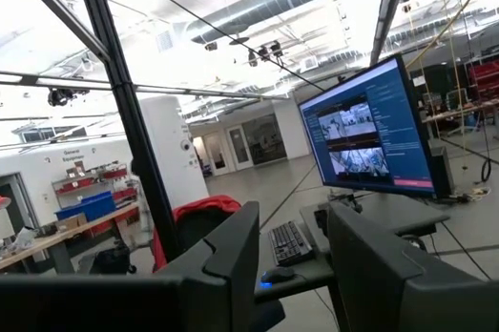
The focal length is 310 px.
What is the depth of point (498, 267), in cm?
230.6
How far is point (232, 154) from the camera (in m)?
5.942
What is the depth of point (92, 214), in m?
3.514
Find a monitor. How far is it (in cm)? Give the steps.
Pixel: (361, 116)
Opposite edges: (350, 78), (383, 191)
Size in pixels = √((383 − 350)² + (191 − 78)²) = 118 px
Physical size ≈ 41.6 cm
Distance = focal length × physical size / size in pixels = 310 × 41.6 / 118 = 109.3 cm
